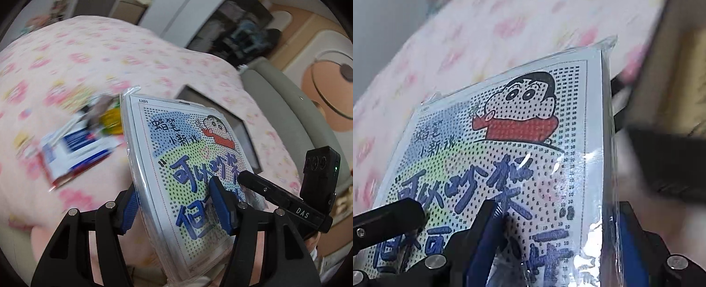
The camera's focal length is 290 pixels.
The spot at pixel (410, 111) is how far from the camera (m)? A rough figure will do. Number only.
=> 0.61
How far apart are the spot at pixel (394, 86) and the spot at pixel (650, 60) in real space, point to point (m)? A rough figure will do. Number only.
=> 0.76
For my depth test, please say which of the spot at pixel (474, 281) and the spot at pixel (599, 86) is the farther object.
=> spot at pixel (599, 86)
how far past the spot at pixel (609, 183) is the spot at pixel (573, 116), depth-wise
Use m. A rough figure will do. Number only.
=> 0.02
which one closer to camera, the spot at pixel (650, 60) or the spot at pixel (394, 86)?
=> spot at pixel (650, 60)
